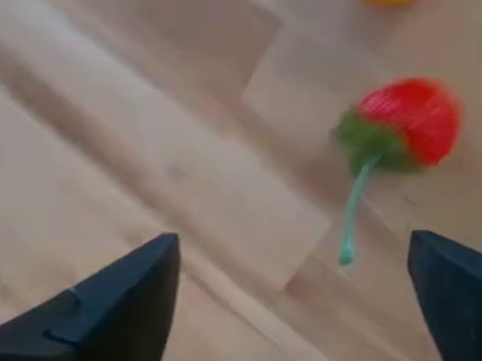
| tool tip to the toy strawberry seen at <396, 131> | 4 cm. |
